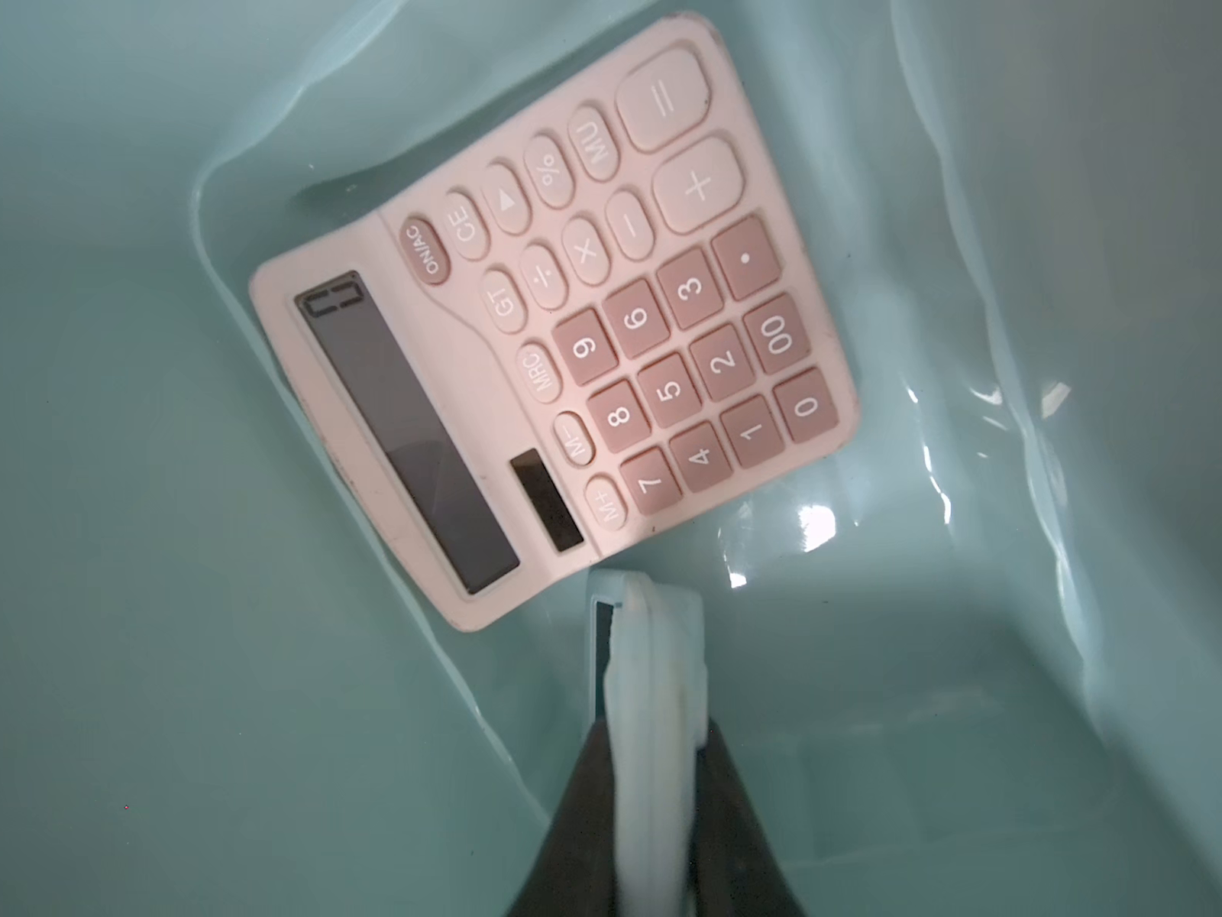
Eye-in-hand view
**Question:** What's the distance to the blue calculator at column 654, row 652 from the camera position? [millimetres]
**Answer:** It's roughly 78 millimetres from the lens.

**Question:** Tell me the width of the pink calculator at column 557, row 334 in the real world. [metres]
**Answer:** Just about 0.143 metres.

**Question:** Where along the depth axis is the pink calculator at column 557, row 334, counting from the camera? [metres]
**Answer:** Estimated at 0.144 metres.

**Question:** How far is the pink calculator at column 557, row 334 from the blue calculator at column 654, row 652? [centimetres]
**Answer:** approx 9.3 centimetres

